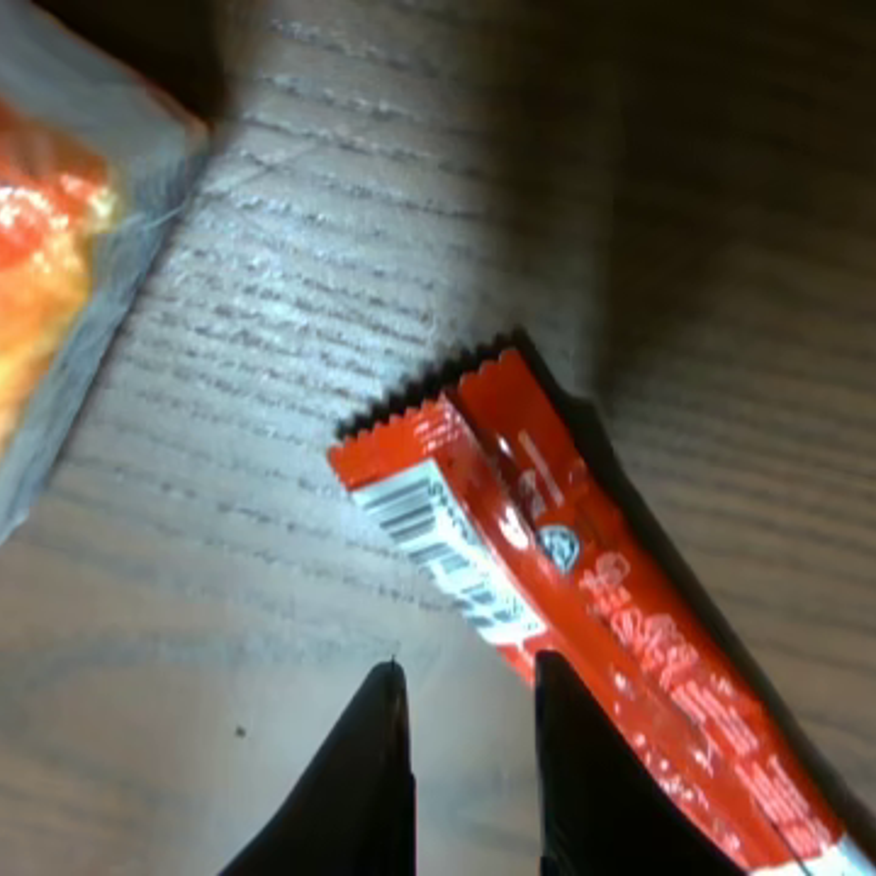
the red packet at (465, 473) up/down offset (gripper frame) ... up by 0.8 inches
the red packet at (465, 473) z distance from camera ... 4.4 inches
